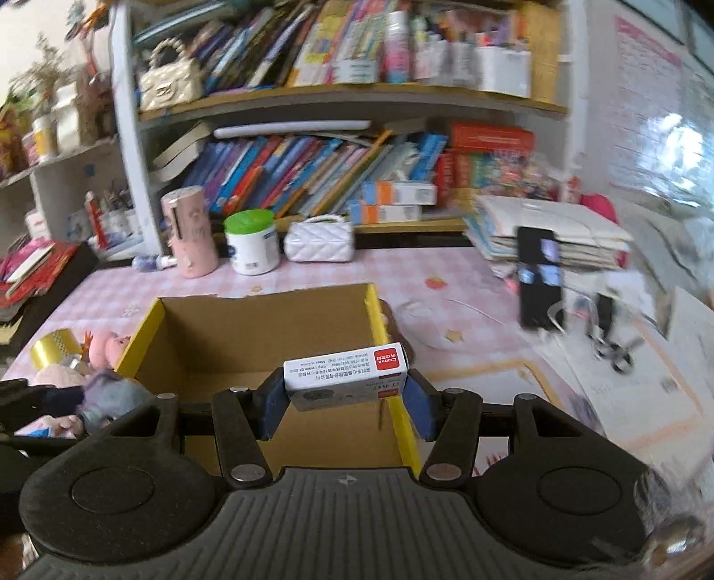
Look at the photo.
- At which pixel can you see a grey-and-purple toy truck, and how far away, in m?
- I can't spot any grey-and-purple toy truck.
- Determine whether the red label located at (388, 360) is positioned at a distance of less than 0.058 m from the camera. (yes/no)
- no
